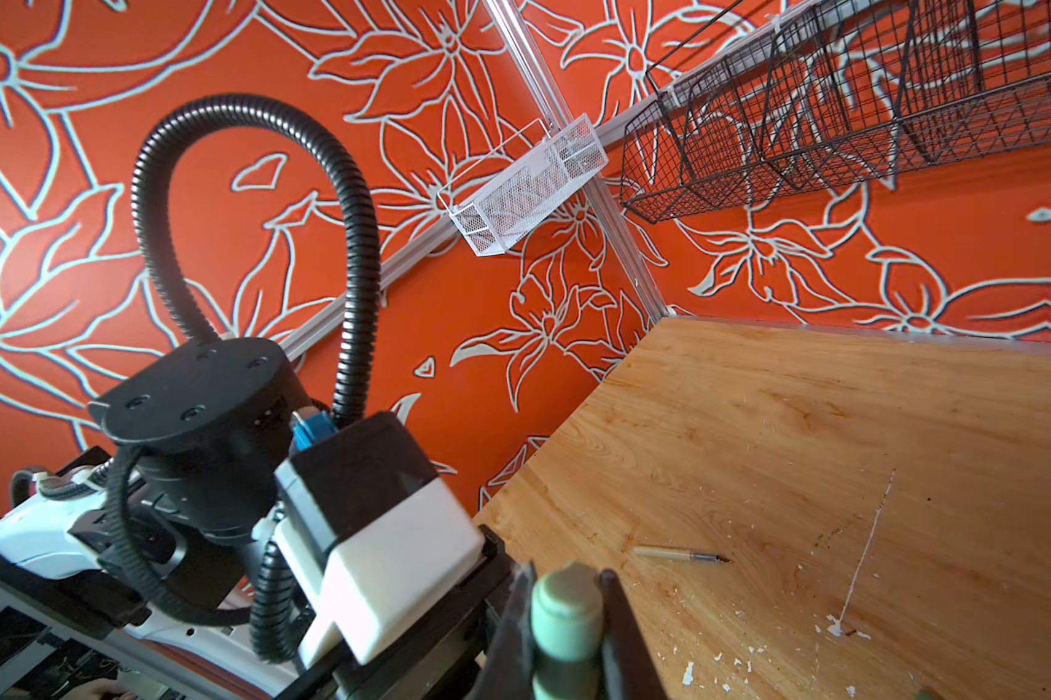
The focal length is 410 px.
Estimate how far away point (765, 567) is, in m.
0.43
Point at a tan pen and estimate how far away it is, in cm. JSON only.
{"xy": [652, 551], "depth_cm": 52.2}
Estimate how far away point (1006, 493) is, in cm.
37.0
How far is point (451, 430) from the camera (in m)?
0.79
